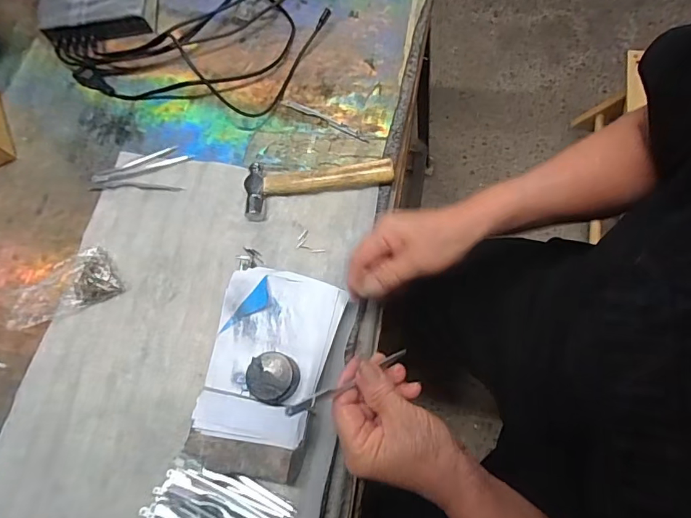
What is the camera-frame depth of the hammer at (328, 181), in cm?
48.1
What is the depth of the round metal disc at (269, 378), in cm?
36.7
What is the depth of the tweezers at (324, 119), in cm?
51.4
